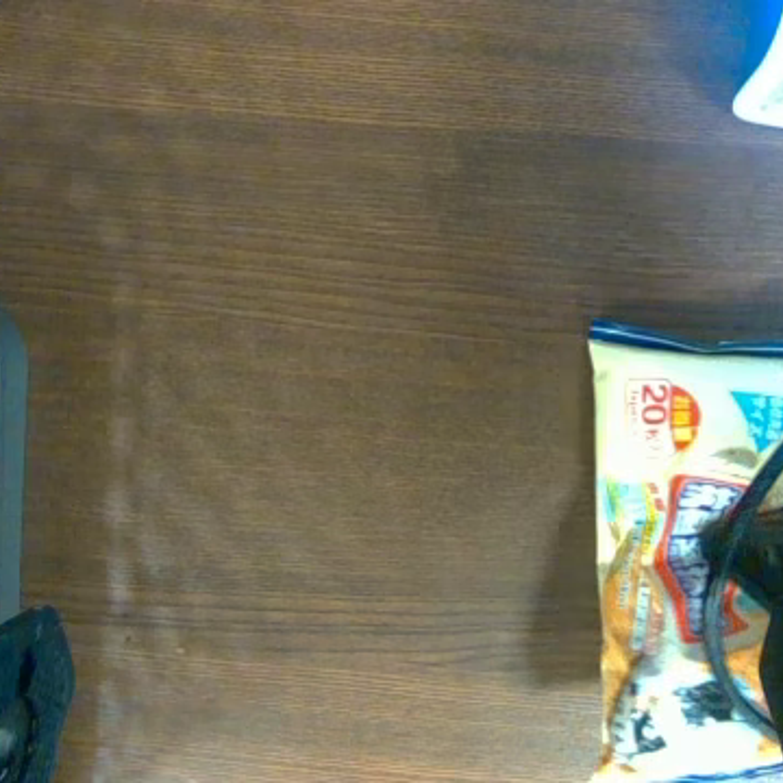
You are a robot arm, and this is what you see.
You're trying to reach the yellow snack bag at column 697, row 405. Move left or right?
right

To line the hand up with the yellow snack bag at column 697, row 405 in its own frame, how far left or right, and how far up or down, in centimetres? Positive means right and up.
(13, -8)

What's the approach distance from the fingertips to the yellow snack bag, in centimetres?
22

